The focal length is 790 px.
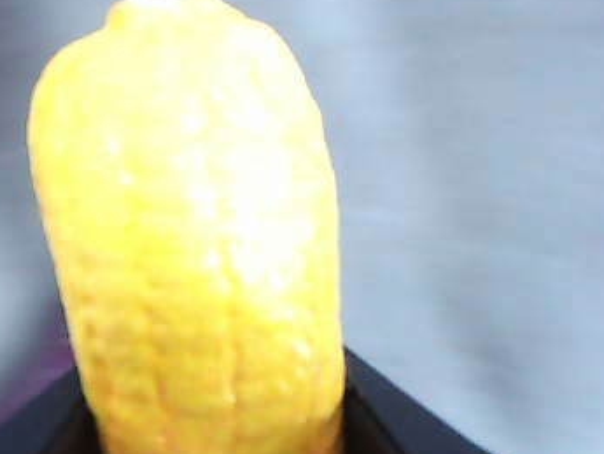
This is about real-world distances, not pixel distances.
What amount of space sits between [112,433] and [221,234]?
36 mm

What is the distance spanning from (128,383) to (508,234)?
347mm

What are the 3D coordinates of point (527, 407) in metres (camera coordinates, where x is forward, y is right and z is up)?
(0.421, 0.114, -0.092)

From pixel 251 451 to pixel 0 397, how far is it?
0.768 feet

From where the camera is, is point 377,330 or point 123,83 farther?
point 377,330

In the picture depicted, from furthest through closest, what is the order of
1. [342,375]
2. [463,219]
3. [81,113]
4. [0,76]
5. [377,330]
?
[463,219] → [377,330] → [0,76] → [342,375] → [81,113]

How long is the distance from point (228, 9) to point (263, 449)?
2.42 inches

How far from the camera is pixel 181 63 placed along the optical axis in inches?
3.93

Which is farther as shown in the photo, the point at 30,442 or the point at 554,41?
the point at 554,41

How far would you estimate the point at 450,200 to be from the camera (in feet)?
1.368

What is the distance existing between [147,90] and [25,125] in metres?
0.258

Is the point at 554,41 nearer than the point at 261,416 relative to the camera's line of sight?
No

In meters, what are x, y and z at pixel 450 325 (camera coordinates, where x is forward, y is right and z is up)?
(0.409, 0.074, -0.049)

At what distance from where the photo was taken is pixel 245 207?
0.100 m

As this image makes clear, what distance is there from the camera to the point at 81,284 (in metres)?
0.103

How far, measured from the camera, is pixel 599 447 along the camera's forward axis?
438mm

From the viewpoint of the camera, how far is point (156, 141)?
96 mm

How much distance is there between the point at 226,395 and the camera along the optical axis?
10.6 cm

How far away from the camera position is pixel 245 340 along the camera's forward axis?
104mm

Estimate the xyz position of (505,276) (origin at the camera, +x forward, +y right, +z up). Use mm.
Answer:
(425, 104, -25)

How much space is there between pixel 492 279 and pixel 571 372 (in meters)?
0.066

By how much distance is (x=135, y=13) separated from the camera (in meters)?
0.106

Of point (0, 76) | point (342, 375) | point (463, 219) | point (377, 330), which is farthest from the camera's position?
point (463, 219)
